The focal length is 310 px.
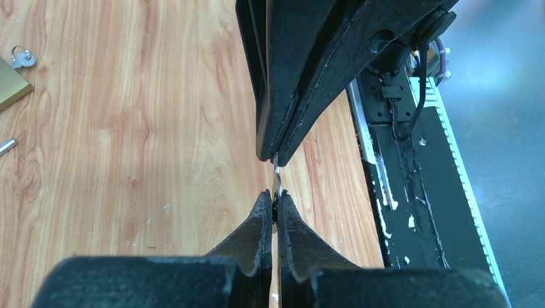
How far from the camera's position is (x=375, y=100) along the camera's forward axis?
15.98 inches

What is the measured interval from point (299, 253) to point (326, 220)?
27.3cm

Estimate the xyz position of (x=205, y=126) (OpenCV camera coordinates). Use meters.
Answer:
(-0.078, -0.033, 0.369)

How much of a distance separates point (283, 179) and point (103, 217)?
0.192 m

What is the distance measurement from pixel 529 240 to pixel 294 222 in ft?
1.326

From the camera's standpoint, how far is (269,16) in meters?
0.090

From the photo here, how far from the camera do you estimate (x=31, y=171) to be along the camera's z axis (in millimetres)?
324

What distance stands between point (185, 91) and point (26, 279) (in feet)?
0.812

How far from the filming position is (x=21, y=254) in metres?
0.292

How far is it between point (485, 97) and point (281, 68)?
1.488 ft

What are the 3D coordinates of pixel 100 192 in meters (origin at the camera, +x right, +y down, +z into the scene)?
(-0.179, 0.040, 0.324)

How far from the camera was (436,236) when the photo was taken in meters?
0.347

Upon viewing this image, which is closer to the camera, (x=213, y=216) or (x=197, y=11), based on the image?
(x=213, y=216)

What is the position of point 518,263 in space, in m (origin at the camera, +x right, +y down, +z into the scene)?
(0.286, 0.128, 0.347)

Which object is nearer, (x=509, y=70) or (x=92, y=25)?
(x=92, y=25)

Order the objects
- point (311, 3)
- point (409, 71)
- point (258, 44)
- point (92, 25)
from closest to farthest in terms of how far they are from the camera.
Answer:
point (311, 3), point (258, 44), point (92, 25), point (409, 71)

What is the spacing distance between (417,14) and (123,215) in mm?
318

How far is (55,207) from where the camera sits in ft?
1.026

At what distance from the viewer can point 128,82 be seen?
1.243 ft

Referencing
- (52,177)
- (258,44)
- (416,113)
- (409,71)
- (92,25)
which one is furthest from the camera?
(409,71)

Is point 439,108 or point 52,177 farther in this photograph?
point 439,108

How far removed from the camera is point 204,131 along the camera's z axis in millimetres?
366

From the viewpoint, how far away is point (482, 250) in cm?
34.7
